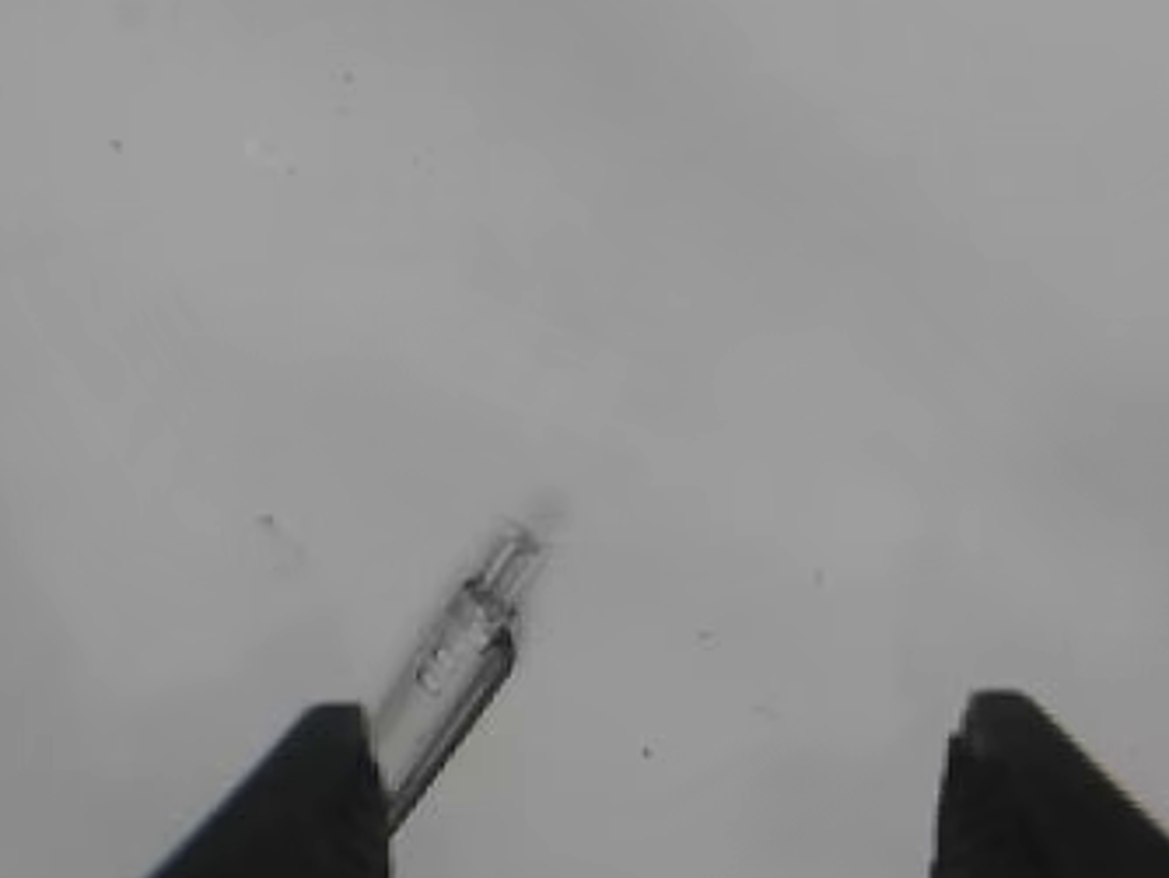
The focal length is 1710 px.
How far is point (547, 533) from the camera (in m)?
0.308
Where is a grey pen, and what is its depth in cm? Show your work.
Position in the image: (460, 666)
Endpoints: (417, 649), (489, 698)
Span in pixels = √((489 − 417)² + (698 − 649)²) = 87 px
Physical span ≈ 1.5 cm
Distance from the camera = focal length × physical span / span in pixels = 1710 × 1.5 / 87 = 29.5 cm
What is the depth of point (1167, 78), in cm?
30.3
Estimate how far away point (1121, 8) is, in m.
0.301
